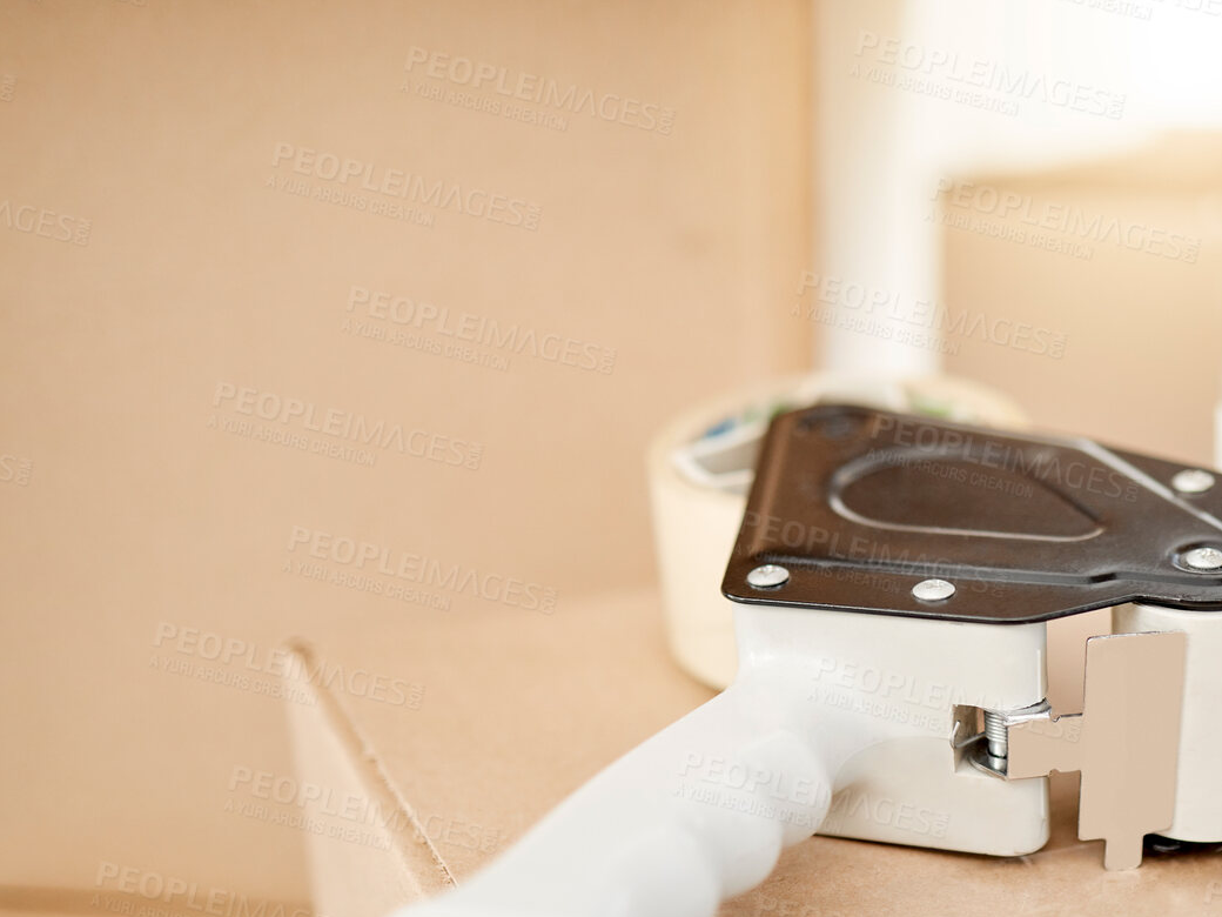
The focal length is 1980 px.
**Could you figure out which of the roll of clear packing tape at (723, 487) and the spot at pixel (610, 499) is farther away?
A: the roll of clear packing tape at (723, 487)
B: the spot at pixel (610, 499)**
B

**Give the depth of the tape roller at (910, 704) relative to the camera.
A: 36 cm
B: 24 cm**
A

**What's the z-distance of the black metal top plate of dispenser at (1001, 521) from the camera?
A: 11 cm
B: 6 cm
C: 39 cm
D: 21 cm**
C

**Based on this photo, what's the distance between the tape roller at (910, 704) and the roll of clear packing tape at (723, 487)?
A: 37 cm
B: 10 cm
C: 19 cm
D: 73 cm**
B

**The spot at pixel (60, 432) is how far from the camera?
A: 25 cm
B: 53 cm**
B

